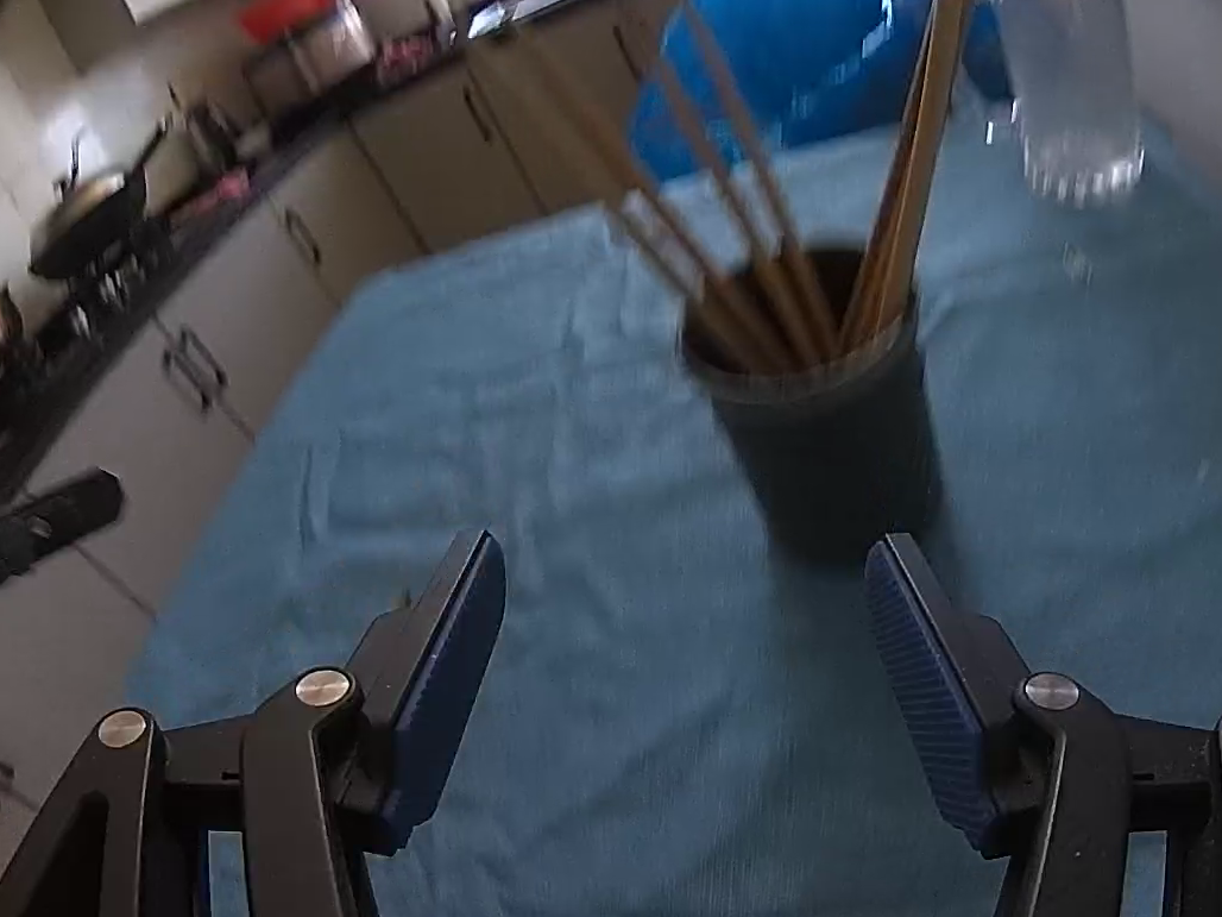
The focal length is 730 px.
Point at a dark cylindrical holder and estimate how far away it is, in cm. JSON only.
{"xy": [837, 452], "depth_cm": 22.4}
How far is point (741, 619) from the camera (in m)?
0.27
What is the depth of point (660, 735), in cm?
24.2
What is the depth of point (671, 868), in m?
0.20
